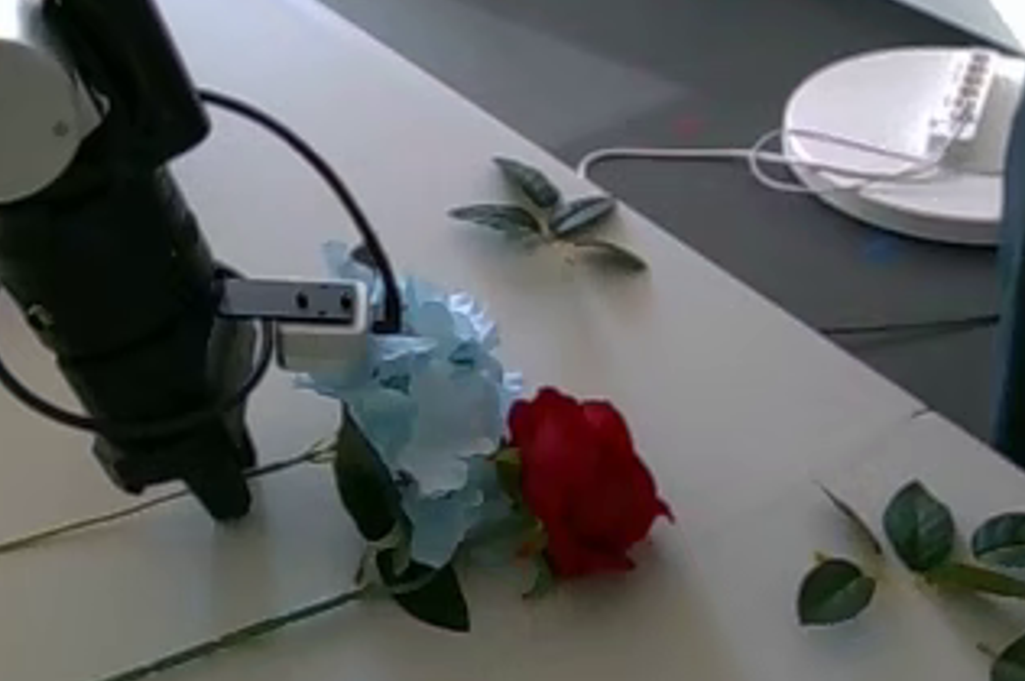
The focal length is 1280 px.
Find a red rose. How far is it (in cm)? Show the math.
Position in the image: (591, 494)
Edge pixels: (551, 390), (621, 569)
Apparent span = sqrt((621 - 551)^2 + (569 - 390)^2) = 192 px
Physical span ≈ 8.8 cm
Depth = focal length * physical span / apparent span = 1280 * 8.8 / 192 = 58.7 cm
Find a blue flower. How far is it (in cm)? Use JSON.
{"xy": [439, 406], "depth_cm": 57.0}
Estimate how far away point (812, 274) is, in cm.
194.4
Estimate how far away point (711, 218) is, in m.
2.07
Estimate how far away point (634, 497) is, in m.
0.57
